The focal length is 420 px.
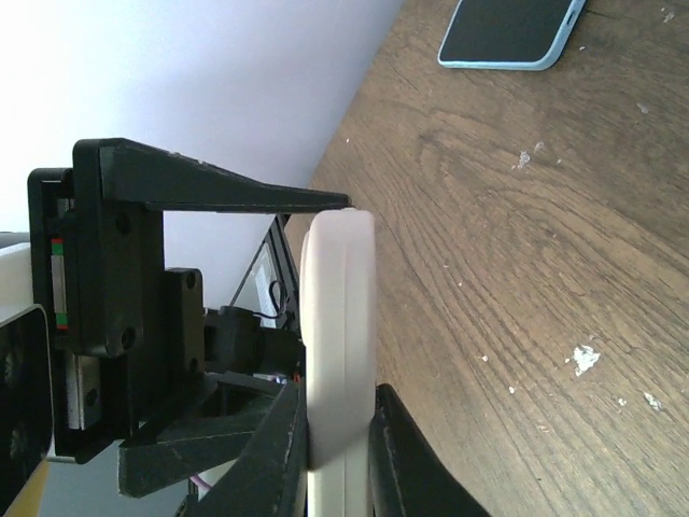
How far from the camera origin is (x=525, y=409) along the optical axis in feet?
0.96

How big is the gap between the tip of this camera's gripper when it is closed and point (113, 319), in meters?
0.09

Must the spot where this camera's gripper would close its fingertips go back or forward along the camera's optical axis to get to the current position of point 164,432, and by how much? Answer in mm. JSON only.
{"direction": "forward", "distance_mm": 51}

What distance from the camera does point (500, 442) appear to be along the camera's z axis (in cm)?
30.4

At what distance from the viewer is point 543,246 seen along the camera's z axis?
309 mm

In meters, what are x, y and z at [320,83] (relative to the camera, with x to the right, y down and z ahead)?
(-0.035, -0.280, 0.670)

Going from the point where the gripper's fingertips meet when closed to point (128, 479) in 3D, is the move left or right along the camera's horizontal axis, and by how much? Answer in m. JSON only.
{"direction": "left", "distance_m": 0.073}

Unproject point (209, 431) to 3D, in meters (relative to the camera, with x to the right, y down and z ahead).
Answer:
(-0.047, 0.061, 0.147)

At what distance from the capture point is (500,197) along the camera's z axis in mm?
353

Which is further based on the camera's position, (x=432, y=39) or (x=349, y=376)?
(x=432, y=39)

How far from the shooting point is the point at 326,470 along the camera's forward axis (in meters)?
0.08

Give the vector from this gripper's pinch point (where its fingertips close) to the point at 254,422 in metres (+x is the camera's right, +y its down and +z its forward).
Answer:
(-0.033, 0.025, 0.057)

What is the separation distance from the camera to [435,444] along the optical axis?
13.97 inches

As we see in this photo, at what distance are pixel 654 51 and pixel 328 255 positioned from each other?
0.32 meters

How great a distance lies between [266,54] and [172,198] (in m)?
0.56

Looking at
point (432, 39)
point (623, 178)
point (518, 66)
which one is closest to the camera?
point (623, 178)

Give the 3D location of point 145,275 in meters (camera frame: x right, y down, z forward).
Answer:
(-0.078, 0.007, 0.166)

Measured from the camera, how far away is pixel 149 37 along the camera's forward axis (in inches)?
22.19

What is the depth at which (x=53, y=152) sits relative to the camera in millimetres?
620

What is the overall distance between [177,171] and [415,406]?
1.054ft

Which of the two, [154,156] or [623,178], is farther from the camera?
[623,178]

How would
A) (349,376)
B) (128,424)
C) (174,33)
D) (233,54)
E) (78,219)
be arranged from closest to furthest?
1. (349,376)
2. (78,219)
3. (128,424)
4. (174,33)
5. (233,54)

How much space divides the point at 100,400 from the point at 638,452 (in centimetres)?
27.1

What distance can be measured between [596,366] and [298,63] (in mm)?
576

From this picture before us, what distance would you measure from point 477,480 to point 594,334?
5.56 inches

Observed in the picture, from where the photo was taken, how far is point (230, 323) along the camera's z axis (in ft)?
1.65

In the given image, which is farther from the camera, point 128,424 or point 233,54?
point 233,54
